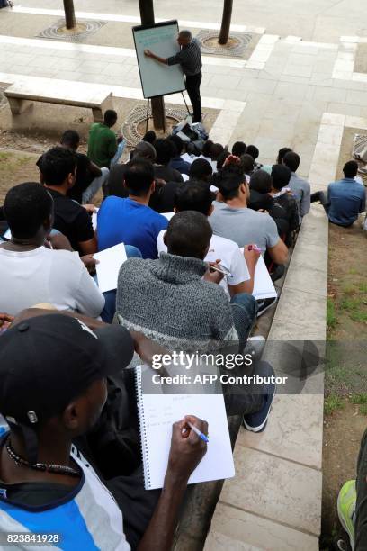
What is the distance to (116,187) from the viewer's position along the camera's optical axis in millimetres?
5207

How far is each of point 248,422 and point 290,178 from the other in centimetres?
387

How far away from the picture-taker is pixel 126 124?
31.4ft

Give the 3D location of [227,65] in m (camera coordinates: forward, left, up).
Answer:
(11.92, -1.11, 5.36)

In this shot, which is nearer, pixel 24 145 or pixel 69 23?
pixel 24 145

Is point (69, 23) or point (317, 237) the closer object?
point (317, 237)

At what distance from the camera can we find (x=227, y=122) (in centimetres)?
981

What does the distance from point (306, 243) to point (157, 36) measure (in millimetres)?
4423

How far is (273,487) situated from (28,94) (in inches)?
347

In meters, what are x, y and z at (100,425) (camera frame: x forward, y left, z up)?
(2.12, 0.38, -0.68)

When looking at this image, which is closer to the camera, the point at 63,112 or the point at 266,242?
the point at 266,242

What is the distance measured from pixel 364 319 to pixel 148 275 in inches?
136

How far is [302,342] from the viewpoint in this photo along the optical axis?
4.07 m

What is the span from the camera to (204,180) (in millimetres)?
5344

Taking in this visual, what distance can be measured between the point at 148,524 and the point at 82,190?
4892 mm

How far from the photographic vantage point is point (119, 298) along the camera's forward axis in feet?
8.19

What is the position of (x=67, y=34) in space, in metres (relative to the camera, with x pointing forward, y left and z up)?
(13.39, 3.34, 6.89)

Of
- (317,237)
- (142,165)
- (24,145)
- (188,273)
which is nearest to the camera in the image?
(188,273)

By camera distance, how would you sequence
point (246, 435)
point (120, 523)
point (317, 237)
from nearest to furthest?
point (120, 523) < point (246, 435) < point (317, 237)

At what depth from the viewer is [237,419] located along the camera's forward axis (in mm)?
3127

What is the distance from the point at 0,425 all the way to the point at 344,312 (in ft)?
13.9

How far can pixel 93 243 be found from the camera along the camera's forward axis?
3.93m

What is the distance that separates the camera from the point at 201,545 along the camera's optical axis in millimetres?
2479
